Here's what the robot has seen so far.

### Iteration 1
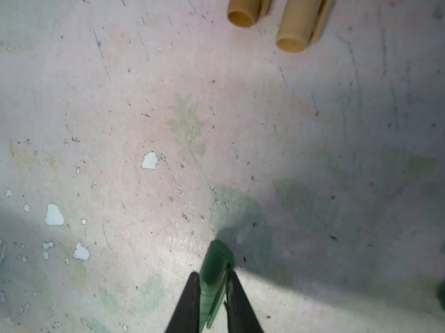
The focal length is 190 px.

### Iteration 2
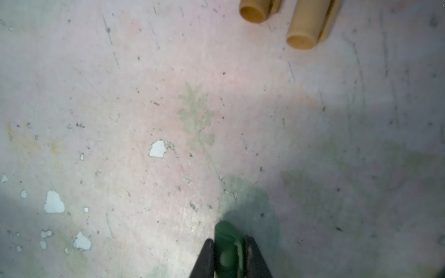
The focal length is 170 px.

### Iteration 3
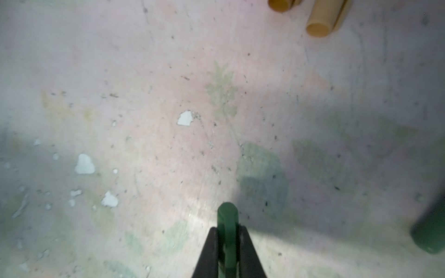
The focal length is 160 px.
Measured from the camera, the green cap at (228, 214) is 9cm away.
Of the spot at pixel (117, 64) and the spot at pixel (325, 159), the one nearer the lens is the spot at pixel (325, 159).
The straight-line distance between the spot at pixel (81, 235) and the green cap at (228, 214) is 15cm.
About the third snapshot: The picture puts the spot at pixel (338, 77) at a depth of 9cm.
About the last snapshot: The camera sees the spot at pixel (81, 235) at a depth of 14cm.
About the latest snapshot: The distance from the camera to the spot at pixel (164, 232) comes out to 12cm.
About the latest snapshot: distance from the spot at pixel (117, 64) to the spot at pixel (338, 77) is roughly 15cm
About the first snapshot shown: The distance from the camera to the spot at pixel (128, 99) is 11cm.
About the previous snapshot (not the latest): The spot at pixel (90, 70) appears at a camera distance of 11cm.
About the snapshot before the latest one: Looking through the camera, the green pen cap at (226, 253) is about 9cm away.
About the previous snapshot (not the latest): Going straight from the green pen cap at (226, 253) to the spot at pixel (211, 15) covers 12cm.
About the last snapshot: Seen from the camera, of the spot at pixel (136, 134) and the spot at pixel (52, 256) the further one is the spot at pixel (52, 256).
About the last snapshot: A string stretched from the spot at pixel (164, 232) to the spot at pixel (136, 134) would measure 8cm.
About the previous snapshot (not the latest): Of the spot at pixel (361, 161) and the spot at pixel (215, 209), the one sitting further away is the spot at pixel (215, 209).
